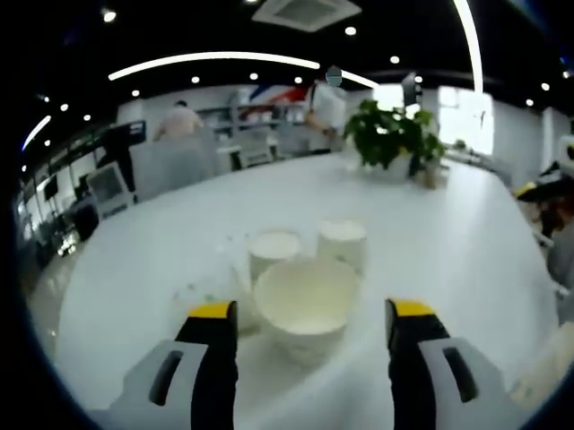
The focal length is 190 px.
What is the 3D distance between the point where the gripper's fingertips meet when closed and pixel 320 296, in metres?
0.013

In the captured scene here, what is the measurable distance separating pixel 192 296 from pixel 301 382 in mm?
121

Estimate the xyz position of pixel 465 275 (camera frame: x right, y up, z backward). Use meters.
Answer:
(0.239, -0.083, -0.203)

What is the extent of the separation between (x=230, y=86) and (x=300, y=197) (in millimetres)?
5273

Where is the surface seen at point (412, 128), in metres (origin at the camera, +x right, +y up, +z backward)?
(0.330, 0.285, -0.477)

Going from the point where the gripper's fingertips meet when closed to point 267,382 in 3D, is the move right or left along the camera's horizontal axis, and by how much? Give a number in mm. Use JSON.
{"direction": "left", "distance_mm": 31}

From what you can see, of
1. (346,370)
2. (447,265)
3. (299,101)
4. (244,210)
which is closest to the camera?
(346,370)

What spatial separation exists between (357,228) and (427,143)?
1.737ft

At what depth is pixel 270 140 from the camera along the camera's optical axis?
2752mm

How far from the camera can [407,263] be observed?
9.81 inches

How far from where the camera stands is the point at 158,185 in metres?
0.647

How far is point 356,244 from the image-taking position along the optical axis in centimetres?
17.6

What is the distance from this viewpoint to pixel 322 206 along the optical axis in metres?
0.446

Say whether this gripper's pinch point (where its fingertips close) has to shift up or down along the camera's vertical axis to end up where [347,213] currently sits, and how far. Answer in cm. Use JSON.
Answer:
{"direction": "up", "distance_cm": 6.5}

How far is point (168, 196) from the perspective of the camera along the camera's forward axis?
635 mm

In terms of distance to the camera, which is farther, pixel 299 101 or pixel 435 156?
pixel 299 101

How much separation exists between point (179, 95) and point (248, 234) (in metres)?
5.071

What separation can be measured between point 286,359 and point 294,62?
439.4 centimetres

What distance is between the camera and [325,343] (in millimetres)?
103

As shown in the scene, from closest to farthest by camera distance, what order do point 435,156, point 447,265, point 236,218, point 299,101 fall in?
point 447,265, point 236,218, point 435,156, point 299,101

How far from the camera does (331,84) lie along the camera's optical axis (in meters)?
1.217

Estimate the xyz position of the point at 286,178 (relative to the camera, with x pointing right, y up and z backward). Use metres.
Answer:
(-0.072, 0.155, -0.701)

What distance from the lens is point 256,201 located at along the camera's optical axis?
0.504m

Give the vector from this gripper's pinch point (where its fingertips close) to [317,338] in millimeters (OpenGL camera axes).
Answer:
(9, -17, 30)

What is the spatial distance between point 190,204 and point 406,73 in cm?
532.6

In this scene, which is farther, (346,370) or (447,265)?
(447,265)

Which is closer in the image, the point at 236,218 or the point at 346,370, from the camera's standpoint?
the point at 346,370
